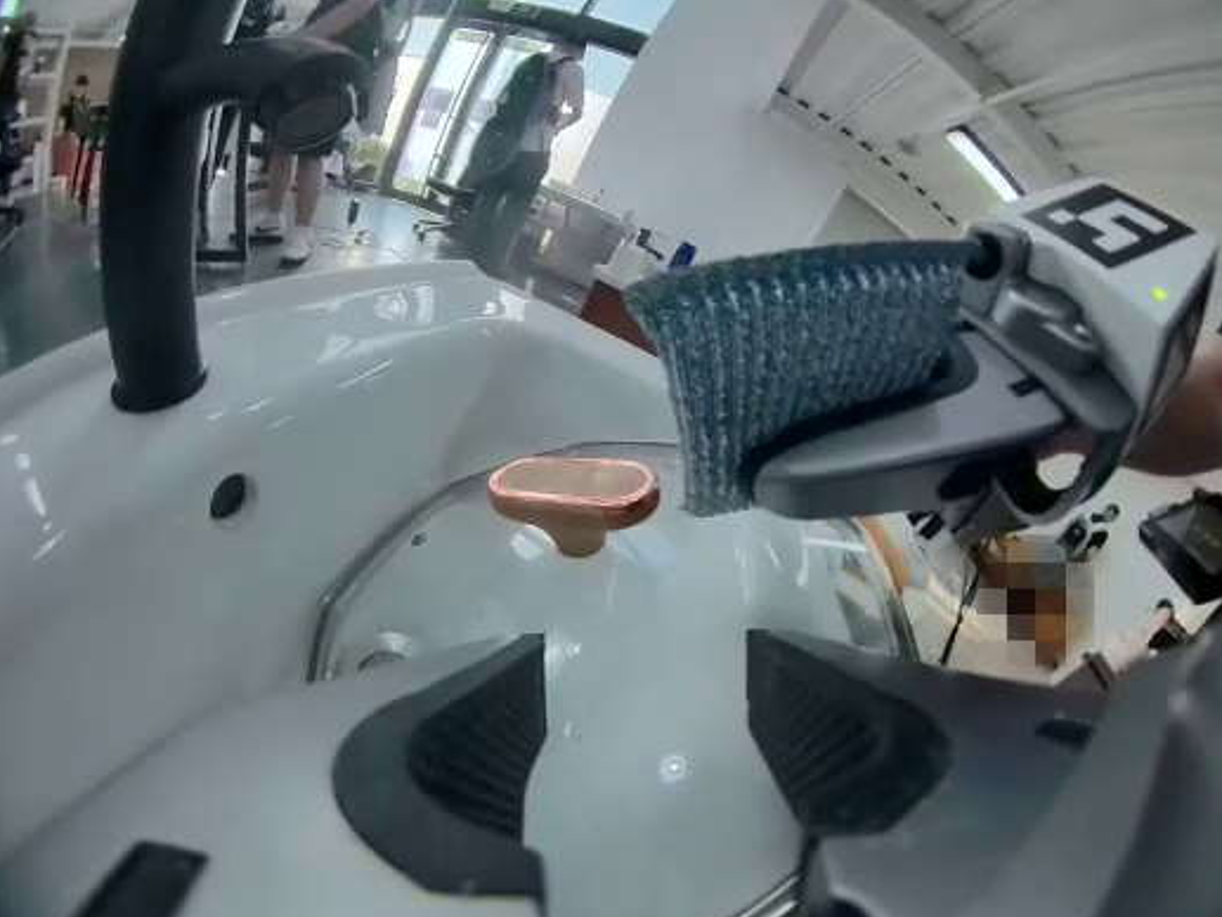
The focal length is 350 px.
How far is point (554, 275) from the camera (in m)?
3.088
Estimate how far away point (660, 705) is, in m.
0.190
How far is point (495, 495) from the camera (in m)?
0.134
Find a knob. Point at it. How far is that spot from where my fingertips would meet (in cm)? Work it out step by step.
Where the fingertips would meet: at (662, 616), depth ≈ 11.0 cm
Knob: at (575, 492), depth ≈ 13.3 cm
Ahead = object depth − fingertip depth = 13.3 − 11.0 = 2.3 cm
Right of the fingertips ≈ -3.2 cm
Down from the fingertips ≈ -3.8 cm
Straight-line distance = √(ahead² + right² + down²) = √(2.3² + (-3.2)² + (-3.8)²) = 5.5 cm
